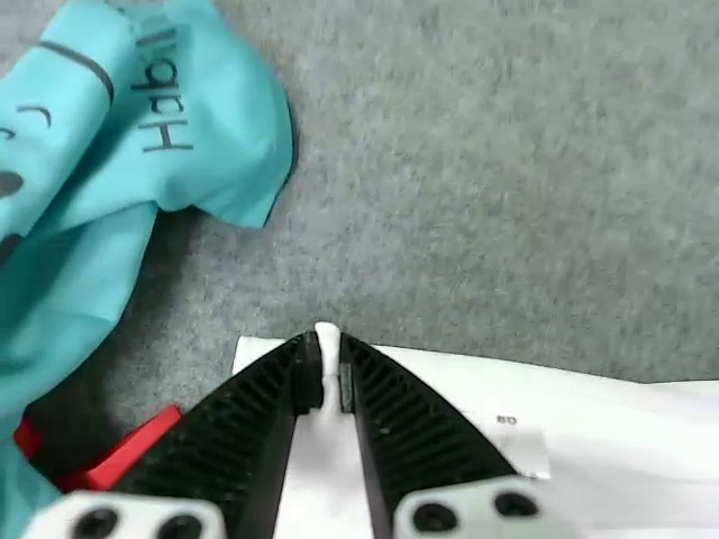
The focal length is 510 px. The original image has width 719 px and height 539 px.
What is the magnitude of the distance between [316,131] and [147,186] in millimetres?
88

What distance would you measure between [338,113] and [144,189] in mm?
101

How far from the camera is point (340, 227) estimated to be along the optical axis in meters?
0.24

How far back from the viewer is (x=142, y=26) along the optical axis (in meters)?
0.20

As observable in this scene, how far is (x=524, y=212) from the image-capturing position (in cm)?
24.4

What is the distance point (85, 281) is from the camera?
0.19 meters

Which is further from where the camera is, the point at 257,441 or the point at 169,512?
the point at 257,441

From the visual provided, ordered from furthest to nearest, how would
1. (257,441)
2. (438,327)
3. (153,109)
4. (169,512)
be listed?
(438,327)
(153,109)
(257,441)
(169,512)

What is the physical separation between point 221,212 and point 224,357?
0.209 ft

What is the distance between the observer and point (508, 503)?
0.07 metres

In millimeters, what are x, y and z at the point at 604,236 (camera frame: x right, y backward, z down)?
(123, -244, -12)

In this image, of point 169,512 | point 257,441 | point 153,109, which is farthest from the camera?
point 153,109

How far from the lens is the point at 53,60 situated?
17.7 cm

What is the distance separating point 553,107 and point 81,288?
225 millimetres

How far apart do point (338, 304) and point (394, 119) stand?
0.09 meters

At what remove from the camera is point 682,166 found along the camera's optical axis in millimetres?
250

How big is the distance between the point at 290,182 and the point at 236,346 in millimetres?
78

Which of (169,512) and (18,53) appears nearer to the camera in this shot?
(169,512)

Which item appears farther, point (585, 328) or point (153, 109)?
point (585, 328)

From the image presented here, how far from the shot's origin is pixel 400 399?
0.350ft

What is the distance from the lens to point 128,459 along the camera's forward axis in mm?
202

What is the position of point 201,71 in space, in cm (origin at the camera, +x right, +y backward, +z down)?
(-5.8, -20.4, -7.6)

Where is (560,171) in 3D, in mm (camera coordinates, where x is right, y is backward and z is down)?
(103, -248, -44)
